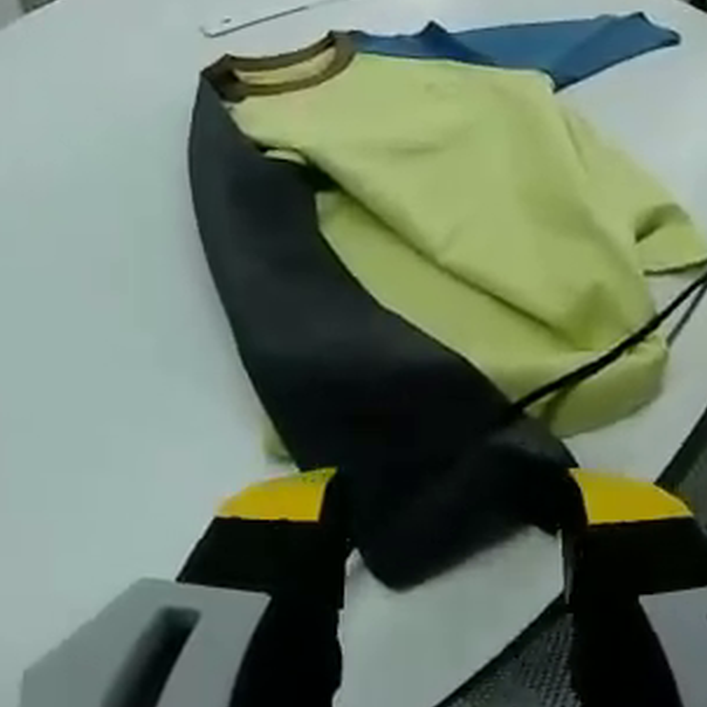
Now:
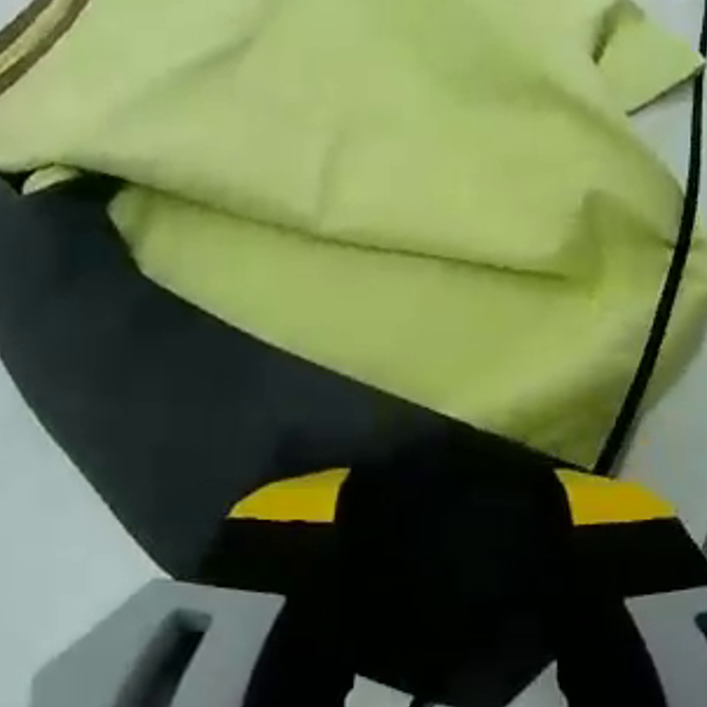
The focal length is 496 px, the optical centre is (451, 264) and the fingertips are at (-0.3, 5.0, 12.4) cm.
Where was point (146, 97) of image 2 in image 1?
[363, 147]
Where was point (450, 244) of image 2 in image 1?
[505, 293]
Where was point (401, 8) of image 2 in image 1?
[533, 166]
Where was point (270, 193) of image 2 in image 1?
[417, 228]
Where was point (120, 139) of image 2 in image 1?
[343, 160]
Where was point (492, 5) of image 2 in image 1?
[586, 183]
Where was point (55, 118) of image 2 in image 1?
[298, 127]
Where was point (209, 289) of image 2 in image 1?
[359, 262]
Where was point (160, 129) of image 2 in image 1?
[368, 167]
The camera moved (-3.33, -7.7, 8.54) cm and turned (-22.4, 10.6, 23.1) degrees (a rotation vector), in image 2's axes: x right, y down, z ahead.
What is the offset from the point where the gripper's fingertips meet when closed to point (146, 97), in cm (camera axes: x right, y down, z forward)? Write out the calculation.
Same point in image 1: (363, 147)
Lens distortion: too large to triangulate
Depth by eye: about 15.6 cm
Right of the camera: about -11.7 cm
Down from the camera: about -6.4 cm
From the fingertips = (right, down, depth) - fingertips = (-11.7, -6.4, 15.6) - (-0.3, 5.0, 12.4) = (-11.4, -11.4, 3.2) cm
Would closing now pinch that exact spot? no
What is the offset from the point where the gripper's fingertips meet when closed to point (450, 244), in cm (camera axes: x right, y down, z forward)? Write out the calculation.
Same point in image 1: (505, 293)
Lens distortion: small
Without the rotation = (505, 293) rotated by (22.4, -10.6, -23.1) degrees = (381, 92)
Shift in y = 92 - 244 = -152 px
Pixels from centre = 92 - 264 = -172 px
Depth = (focal length * move down - pixels from centre * move ahead) / shift = (496 * (-7.7) - (-172) * 8.54) / (-152) = (-3819.2 - (-1468.88)) / (-152) = -2350.32 / (-152) = 15.5 cm
Right of the camera = (x - centre x) * depth / focal length = (450 - 451) * 15.5 / 496 = 0.0 cm
Down from the camera = (y - centre y) * depth / focal length = (244 - 264) * 15.5 / 496 = -0.6 cm
From the fingertips = (right, down, depth) - fingertips = (0.0, -0.6, 15.5) - (-0.3, 5.0, 12.4) = (0.3, -5.6, 3.1) cm
Would closing now pinch that exact spot? no
